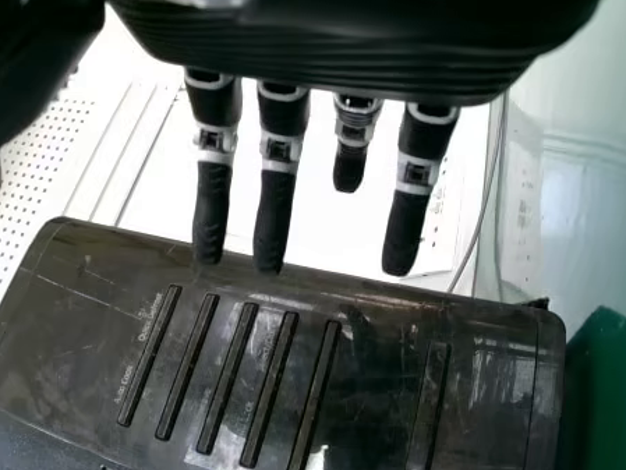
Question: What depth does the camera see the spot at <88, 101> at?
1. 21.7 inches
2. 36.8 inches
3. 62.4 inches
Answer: 2

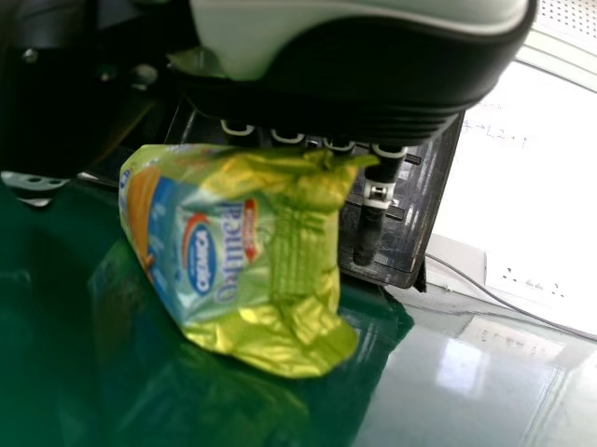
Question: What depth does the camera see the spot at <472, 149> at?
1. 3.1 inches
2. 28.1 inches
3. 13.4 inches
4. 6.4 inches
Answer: 2

